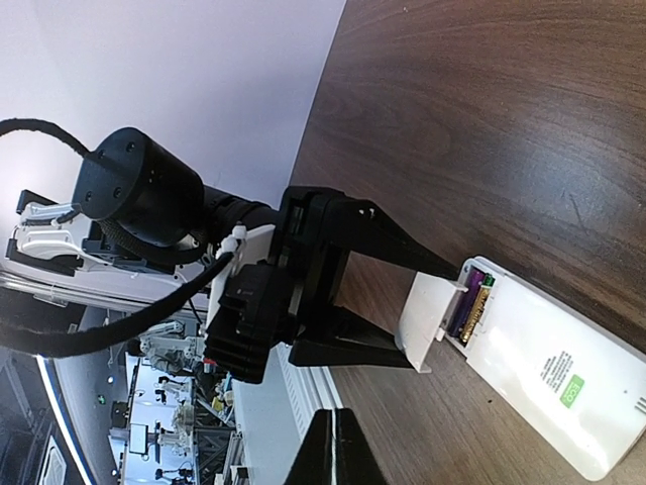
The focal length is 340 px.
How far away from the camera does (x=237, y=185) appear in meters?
0.710

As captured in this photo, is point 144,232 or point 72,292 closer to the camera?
point 144,232

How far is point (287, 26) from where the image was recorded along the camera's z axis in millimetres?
581

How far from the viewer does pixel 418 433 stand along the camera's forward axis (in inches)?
8.59

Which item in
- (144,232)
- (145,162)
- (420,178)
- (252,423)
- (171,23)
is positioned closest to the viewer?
(145,162)

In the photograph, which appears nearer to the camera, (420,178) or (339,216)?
(339,216)

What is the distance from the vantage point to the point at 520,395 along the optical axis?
134 millimetres

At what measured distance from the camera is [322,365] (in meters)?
0.201

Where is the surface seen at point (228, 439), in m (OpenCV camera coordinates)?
(-1.069, 2.146, 3.172)

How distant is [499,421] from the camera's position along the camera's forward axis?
0.521 feet

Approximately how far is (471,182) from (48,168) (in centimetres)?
79.8

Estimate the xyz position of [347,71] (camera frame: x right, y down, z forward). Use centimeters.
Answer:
(3.0, -25.1, 46.8)

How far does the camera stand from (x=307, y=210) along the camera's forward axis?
187 millimetres

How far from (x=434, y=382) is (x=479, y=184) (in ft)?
0.453

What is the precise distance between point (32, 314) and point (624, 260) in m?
1.127

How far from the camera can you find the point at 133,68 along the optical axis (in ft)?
1.783

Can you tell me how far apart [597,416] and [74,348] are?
0.599ft

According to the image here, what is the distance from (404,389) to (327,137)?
0.383m

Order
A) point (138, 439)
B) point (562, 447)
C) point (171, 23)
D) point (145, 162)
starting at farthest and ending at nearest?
point (138, 439) → point (171, 23) → point (145, 162) → point (562, 447)

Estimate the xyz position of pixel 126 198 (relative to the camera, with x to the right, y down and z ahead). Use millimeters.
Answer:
(-100, -21, 150)

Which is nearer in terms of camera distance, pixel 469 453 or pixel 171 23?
pixel 469 453

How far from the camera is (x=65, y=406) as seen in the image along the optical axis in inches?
143.69

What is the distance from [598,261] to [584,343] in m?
0.041
